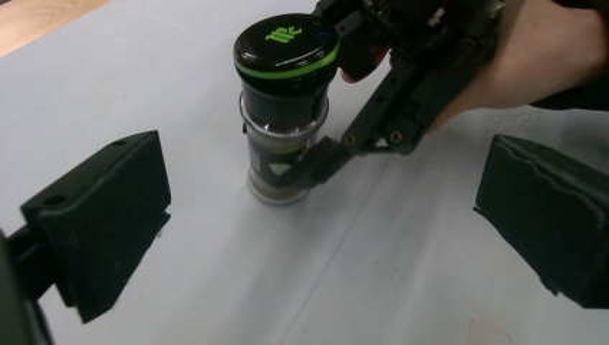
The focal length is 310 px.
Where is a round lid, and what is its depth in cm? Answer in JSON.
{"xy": [286, 46], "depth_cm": 11.5}
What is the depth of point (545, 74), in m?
0.158
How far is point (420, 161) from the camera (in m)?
0.233
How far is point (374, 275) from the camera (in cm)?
18.7
